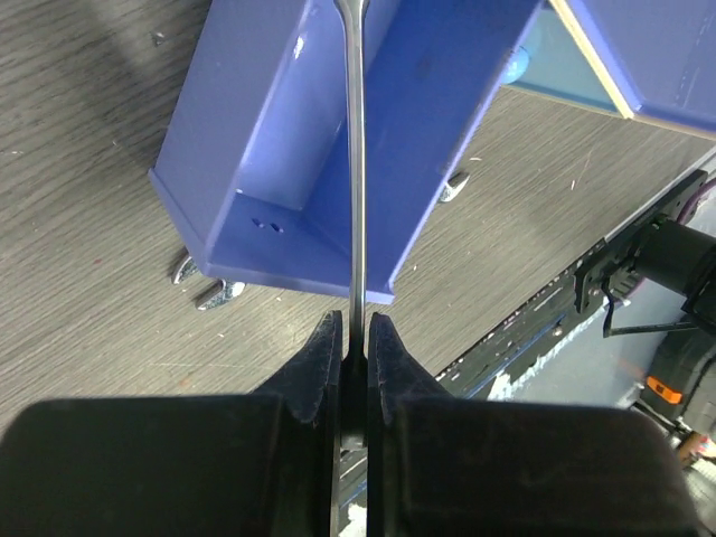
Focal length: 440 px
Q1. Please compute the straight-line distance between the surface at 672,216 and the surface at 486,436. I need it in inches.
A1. It comes to 21.8 in.

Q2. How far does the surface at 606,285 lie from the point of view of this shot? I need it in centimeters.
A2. That's 44.7 cm.

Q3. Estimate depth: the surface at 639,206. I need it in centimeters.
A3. It's roughly 43.8 cm from the lens.

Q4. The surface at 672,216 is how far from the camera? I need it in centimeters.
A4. It's roughly 47.0 cm from the lens.

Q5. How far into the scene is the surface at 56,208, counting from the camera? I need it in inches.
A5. Around 6.1 in.

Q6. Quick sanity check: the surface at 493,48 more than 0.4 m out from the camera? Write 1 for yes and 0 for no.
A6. 0

